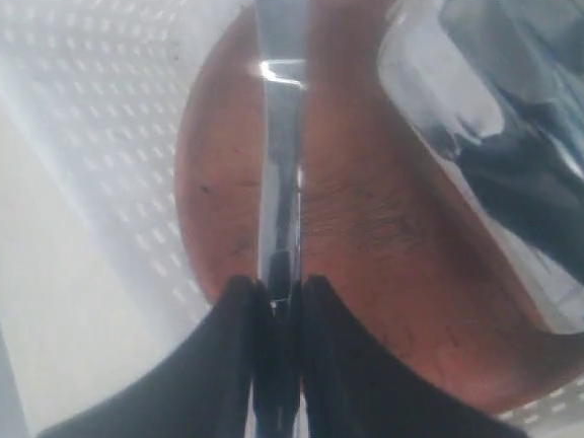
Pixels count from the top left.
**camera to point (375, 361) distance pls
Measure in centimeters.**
8.0 cm.

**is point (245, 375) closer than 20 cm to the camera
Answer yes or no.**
Yes.

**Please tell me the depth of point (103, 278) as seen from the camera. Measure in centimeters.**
28.7 cm.

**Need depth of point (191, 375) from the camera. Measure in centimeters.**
7.3 cm.

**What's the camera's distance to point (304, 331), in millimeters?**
104 mm.

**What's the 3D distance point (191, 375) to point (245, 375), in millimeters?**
20 mm.

